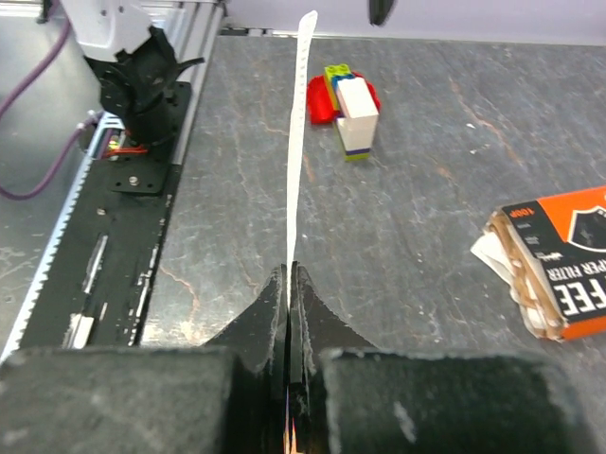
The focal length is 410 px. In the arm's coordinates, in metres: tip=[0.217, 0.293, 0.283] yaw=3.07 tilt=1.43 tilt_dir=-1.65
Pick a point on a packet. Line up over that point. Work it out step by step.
Packet: at (597, 255)
Where the gripper would land: (288, 395)
Gap right in the picture ~ 0.301 m
Gap up in the picture ~ 0.119 m
Picture right, in the arm's axes = (cos(yaw), sin(yaw)) = (cos(3.07), sin(3.07)) = (-0.997, 0.072)
Picture up, in the arm's axes = (-sin(yaw), cos(yaw)) = (-0.072, -0.997)
Move = gap right * picture right + gap up * picture up = 0.301 * (-0.997, 0.072) + 0.119 * (-0.072, -0.997) = (-0.309, -0.097) m
Goal = tip + move = (0.217, 0.293) + (-0.309, -0.097) = (-0.092, 0.196) m
Length of the move = sqrt((-0.309)**2 + (-0.097)**2) = 0.324 m
Lined up already (within 0.02 m)? 0.324 >= 0.02, so no
